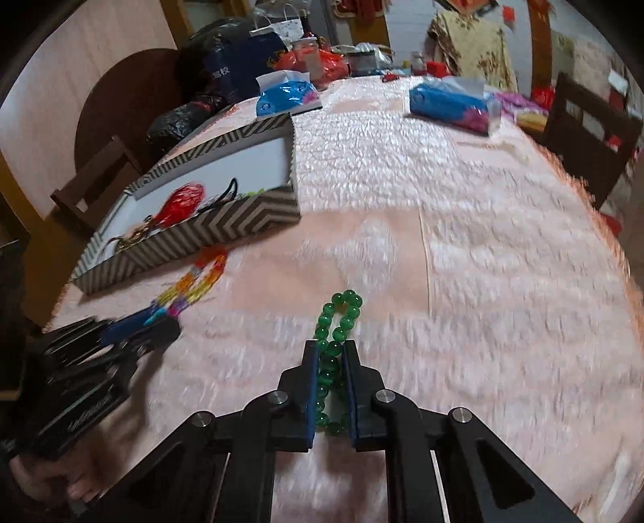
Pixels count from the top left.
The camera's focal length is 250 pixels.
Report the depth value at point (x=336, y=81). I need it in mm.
565
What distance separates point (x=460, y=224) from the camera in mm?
163
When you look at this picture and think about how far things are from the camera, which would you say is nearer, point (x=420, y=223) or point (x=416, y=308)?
point (x=416, y=308)
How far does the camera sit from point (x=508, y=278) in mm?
129
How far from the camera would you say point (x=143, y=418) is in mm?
123
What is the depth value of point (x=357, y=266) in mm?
159
